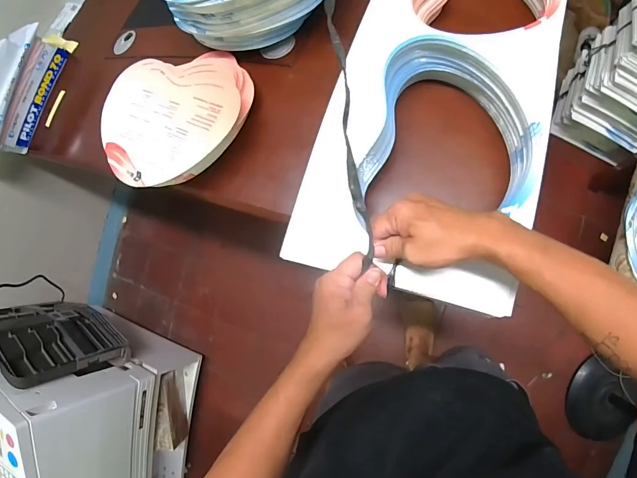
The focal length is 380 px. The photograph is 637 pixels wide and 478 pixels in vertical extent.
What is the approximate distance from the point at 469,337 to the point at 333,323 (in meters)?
1.083

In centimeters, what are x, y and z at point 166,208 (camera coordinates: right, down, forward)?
(-64.5, -14.8, 152.1)

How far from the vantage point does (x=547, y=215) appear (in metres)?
1.331

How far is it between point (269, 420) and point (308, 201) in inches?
10.01

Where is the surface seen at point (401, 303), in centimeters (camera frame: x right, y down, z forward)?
(27.8, 21.5, 124.5)

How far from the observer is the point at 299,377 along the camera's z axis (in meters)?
0.364

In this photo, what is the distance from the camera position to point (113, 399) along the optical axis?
0.801 meters

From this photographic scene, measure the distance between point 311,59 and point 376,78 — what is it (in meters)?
0.225

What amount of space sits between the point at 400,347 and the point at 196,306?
79.3 centimetres

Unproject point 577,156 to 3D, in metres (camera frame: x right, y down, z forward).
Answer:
(0.941, -0.357, 1.173)

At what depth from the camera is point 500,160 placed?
0.548 m

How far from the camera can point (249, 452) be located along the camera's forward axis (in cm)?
33.5

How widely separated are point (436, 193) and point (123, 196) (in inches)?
55.75

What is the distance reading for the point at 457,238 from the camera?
0.330 metres

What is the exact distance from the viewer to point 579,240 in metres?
1.143

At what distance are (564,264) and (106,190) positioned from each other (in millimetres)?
1626

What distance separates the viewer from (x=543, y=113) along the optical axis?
40.4cm

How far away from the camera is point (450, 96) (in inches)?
22.56
